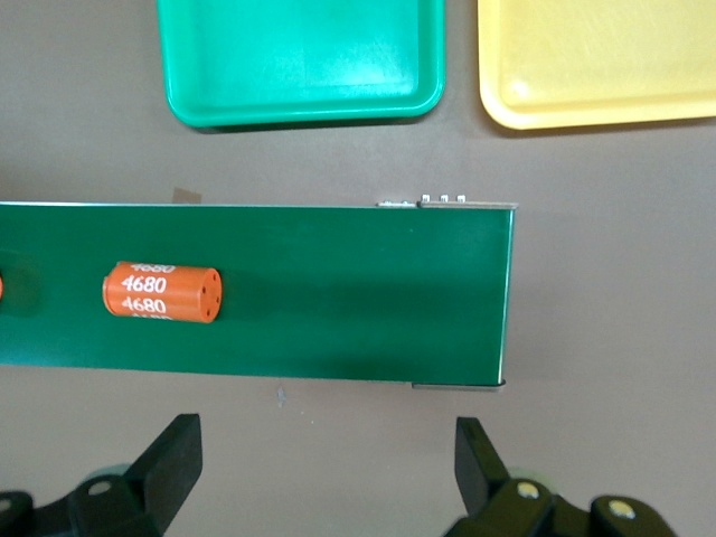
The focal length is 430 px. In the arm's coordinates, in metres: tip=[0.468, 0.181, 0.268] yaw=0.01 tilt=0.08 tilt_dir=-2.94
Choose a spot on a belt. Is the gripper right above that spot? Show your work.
Belt: pixel (337, 290)
Spot straight below the gripper: (365, 309)
Gap right in the image ≈ -0.024 m
Gap up in the image ≈ 0.016 m
Image right, in the arm's axes = (cos(yaw), sin(yaw)) = (cos(0.01), sin(0.01)) = (1.000, 0.010)
Image up, in the arm's axes = (-sin(yaw), cos(yaw)) = (-0.010, 1.000)
Move = gap right · image right + gap up · image up = -0.024 · (1.000, 0.010) + 0.016 · (-0.010, 1.000) = (-0.024, 0.016) m
Goal = tip + move = (0.468, 0.181) + (-0.024, 0.016) = (0.444, 0.197) m
Distance to move = √((-0.024)² + 0.016²) = 0.029 m
Lined up (within 0.02 m)? 0.029 ≥ 0.02, so no
